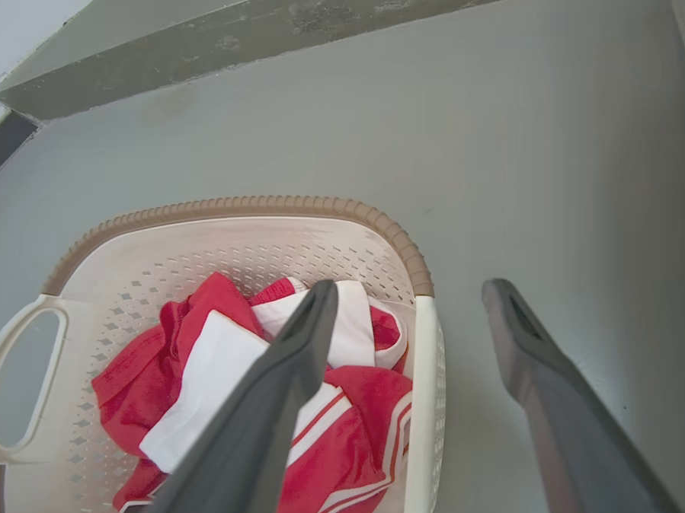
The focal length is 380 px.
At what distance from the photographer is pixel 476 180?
324 millimetres

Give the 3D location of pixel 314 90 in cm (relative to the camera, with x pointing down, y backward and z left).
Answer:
(-20.1, -45.6, 3.1)

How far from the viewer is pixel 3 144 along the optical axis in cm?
71.4

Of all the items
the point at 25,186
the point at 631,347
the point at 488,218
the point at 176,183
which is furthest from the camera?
the point at 25,186

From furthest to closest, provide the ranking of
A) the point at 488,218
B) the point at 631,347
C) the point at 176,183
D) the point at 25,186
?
the point at 25,186 → the point at 176,183 → the point at 488,218 → the point at 631,347

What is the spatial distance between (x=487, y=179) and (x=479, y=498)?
25.3cm

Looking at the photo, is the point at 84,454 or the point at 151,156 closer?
the point at 84,454

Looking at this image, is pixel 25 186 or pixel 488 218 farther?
pixel 25 186

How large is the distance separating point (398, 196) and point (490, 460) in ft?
0.77

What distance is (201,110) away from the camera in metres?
0.53

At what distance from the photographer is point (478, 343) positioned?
0.897 ft

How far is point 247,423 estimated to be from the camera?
6.9cm

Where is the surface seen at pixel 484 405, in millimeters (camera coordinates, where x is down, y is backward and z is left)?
(109, -258, -104)

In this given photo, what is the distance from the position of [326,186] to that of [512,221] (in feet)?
0.63

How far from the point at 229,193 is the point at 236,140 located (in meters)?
0.08

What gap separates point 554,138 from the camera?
12.01 inches

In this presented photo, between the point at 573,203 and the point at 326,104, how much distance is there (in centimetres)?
29.2

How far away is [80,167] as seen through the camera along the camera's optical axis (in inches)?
24.09

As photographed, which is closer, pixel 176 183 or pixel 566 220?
pixel 566 220

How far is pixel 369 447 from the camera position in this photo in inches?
9.81

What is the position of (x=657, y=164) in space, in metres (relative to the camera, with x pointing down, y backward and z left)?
(-0.075, -0.258, -0.250)

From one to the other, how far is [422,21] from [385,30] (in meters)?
0.05

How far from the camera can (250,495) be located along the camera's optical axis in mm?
61
